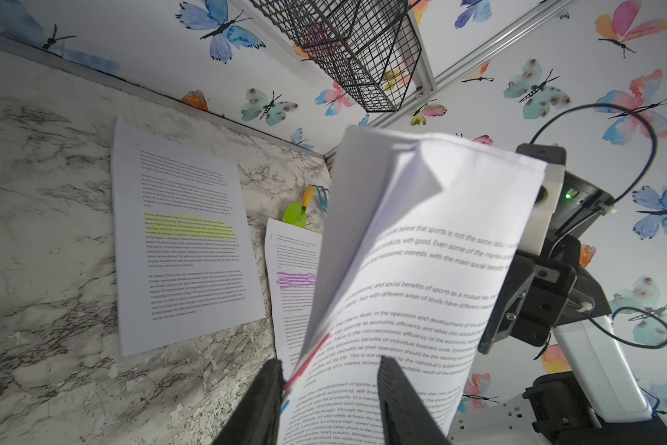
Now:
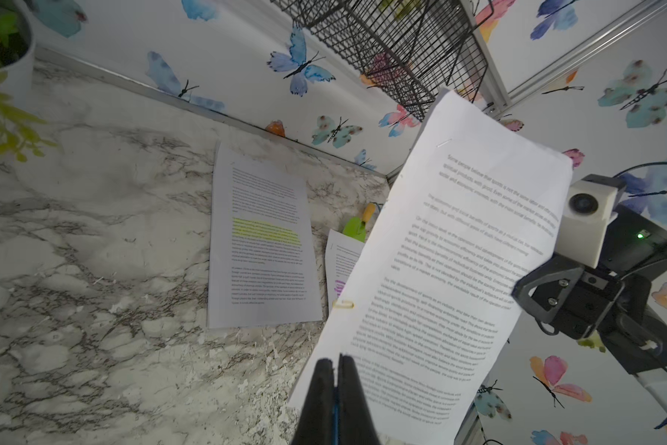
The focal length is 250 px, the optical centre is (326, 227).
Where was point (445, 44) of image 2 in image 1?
[382, 21]
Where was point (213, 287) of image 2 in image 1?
[125, 304]
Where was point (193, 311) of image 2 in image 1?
[98, 339]
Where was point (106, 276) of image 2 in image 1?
out of view
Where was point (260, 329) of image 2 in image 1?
[193, 342]
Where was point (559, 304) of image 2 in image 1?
moved
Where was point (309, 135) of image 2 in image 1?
[237, 109]
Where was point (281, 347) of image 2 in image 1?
[220, 357]
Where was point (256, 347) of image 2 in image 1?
[189, 363]
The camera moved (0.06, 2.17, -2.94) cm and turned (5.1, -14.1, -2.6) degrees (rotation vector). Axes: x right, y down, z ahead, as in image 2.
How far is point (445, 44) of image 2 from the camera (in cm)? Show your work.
In image 1: (382, 21)
Lens distortion: small, but non-square pixels can throw off triangulation
Depth ≈ 48.4 cm
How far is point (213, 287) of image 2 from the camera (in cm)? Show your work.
In image 1: (125, 304)
Lens distortion: small
Without the rotation = (125, 304) rotated by (-5.1, 14.1, 2.6) degrees = (204, 309)
Shift in y = 309 - 287 = 22 px
Pixels from centre = 309 - 227 = 82 px
Depth = (focal length * move down - pixels from centre * move ahead) / shift = (250 * 2.17 - 82 * (-2.94)) / 22 = (542.5 - (-241.08)) / 22 = 783.58 / 22 = 35.6 cm
